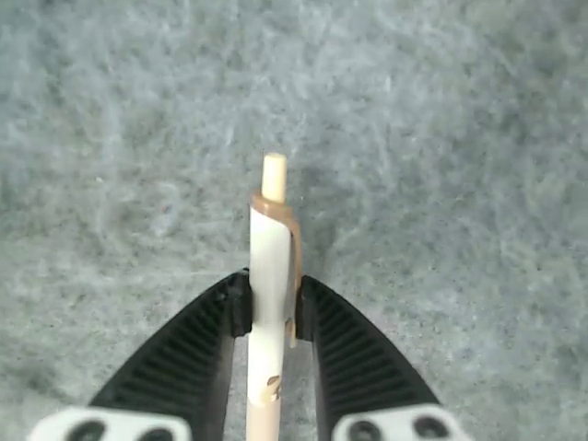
Q: Depth reading at the surface at (496, 251), in cm? No need to be exact. Number only.
A: 13
Q: Give the 3D distance separating the surface at (318, 121) and the pen @ (272, 275). [cm] No need to be exact. Number only.
A: 5
Q: Tell me the distance between the camera and the pen @ (272, 275). [cm] No need to be exact. Number only.
A: 12
